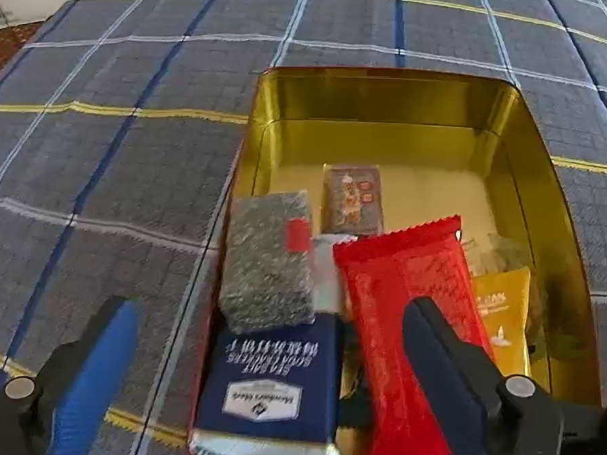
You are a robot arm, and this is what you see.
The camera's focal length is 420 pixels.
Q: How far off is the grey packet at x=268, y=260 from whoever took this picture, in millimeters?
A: 167 mm.
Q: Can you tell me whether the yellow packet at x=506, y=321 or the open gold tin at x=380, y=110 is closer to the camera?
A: The yellow packet.
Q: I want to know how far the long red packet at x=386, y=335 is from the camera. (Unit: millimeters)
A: 155 mm.
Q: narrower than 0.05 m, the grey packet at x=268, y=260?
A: Yes.
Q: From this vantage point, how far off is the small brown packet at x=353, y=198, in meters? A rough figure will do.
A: 0.23 m.
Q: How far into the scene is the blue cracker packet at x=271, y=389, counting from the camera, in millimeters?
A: 150 mm.
